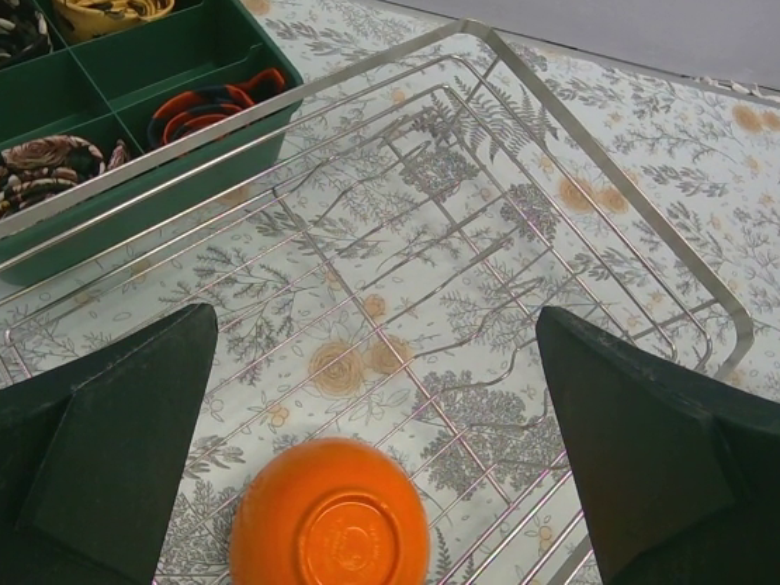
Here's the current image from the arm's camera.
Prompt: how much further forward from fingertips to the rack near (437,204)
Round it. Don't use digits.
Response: twenty-five centimetres

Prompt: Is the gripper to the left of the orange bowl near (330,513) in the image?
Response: no

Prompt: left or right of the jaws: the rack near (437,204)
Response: right

